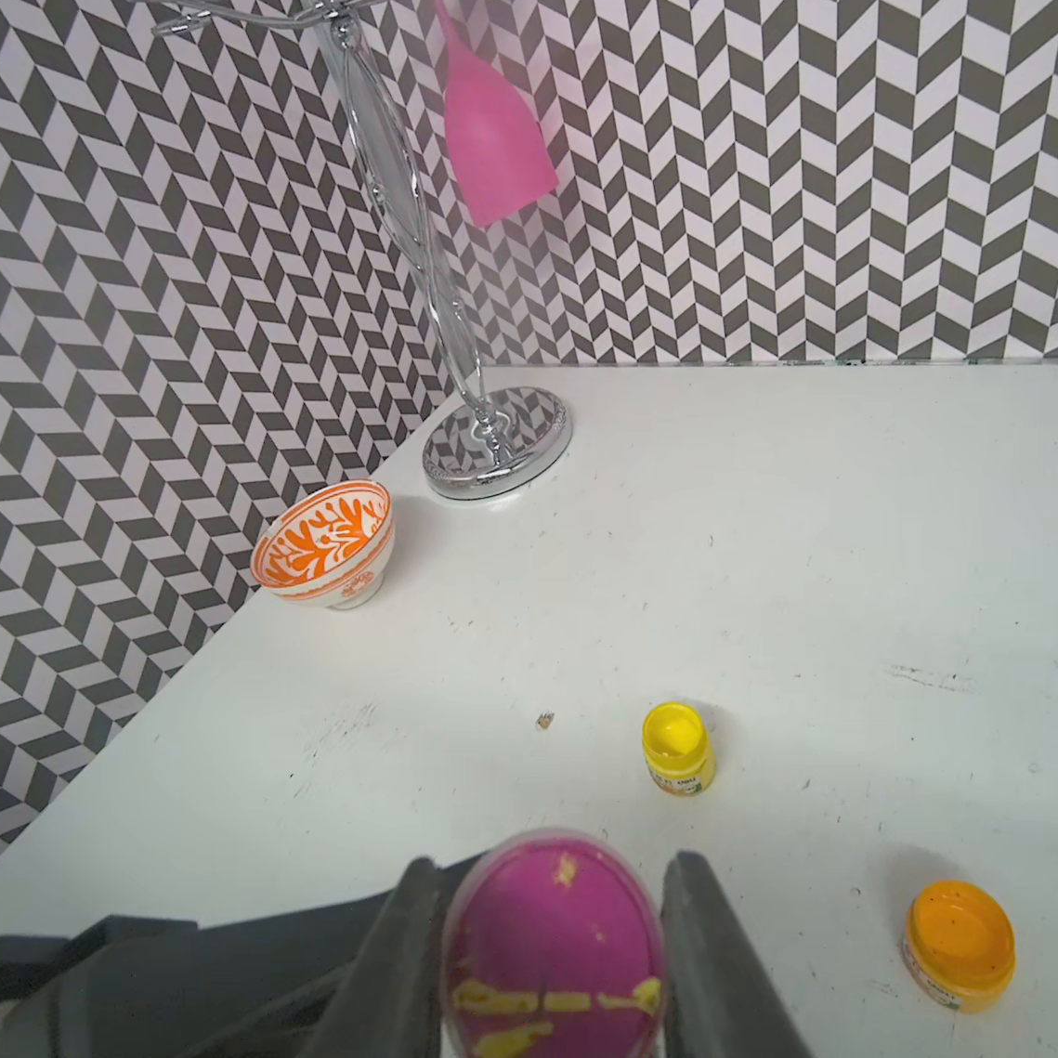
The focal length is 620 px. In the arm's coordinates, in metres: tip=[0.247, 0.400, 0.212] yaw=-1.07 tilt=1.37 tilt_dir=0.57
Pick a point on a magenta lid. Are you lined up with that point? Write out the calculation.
Magenta lid: pixel (550, 955)
Spot straight below the gripper: (549, 915)
Error right in the image ≈ -0.001 m
Error up in the image ≈ -0.005 m
Image right, in the arm's axes = (cos(yaw), sin(yaw)) = (cos(-1.07), sin(-1.07)) = (0.480, -0.877)
Image up, in the arm's axes = (-sin(yaw), cos(yaw)) = (0.877, 0.480)
Move = error right · image right + error up · image up = -0.001 · (0.480, -0.877) + (-0.005) · (0.877, 0.480) = (-0.005, -0.002) m
New position = tip + move = (0.247, 0.400) + (-0.005, -0.002) = (0.242, 0.398) m
Length of the move = √((-0.005)² + (-0.002)²) = 0.005 m
Lined up (within 0.02 m)? 0.005 < 0.02, so yes
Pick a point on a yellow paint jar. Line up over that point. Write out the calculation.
Yellow paint jar: pixel (677, 747)
Spot straight below the gripper: (549, 915)
Error right in the image ≈ 0.014 m
Error up in the image ≈ 0.134 m
Image right, in the arm's axes = (cos(yaw), sin(yaw)) = (cos(-1.07), sin(-1.07)) = (0.480, -0.877)
Image up, in the arm's axes = (-sin(yaw), cos(yaw)) = (0.877, 0.480)
Move = error right · image right + error up · image up = 0.014 · (0.480, -0.877) + 0.134 · (0.877, 0.480) = (0.124, 0.052) m
New position = tip + move = (0.247, 0.400) + (0.124, 0.052) = (0.371, 0.452) m
Length of the move = √(0.124² + 0.052²) = 0.134 m
Lined up already (within 0.02 m)? 0.134 ≥ 0.02, so no
